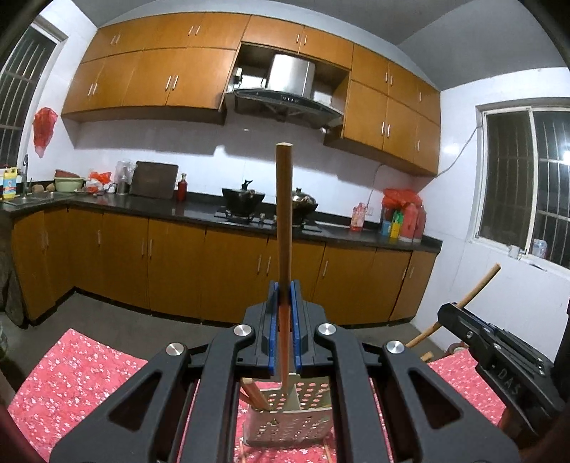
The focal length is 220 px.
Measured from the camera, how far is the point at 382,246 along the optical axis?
1531 mm

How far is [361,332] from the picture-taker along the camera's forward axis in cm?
164.8

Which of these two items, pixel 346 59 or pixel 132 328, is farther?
pixel 346 59

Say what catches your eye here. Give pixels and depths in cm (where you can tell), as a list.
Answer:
- red floral cloth [89,370]
- wooden-handled utensil [284,199]: 9.4 cm
- perforated utensil holder [289,420]
- kitchen counter [200,212]

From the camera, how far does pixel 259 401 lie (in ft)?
0.570

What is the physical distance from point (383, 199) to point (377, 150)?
55.2 cm

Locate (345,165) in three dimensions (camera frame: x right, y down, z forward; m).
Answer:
(0.573, -0.615, 1.948)

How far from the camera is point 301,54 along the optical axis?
1.317 m

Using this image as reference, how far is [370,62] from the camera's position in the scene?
4.628 ft

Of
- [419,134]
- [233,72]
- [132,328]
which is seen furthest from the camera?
[419,134]

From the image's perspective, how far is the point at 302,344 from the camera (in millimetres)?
75

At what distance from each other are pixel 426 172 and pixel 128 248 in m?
2.632

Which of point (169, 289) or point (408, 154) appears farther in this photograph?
point (408, 154)

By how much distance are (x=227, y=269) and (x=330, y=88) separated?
185.0 cm

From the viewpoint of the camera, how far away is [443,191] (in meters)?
1.700

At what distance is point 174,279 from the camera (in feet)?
4.198

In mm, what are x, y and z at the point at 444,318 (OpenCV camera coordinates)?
(131, 71, 134)

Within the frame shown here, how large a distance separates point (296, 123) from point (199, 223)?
1.193 m
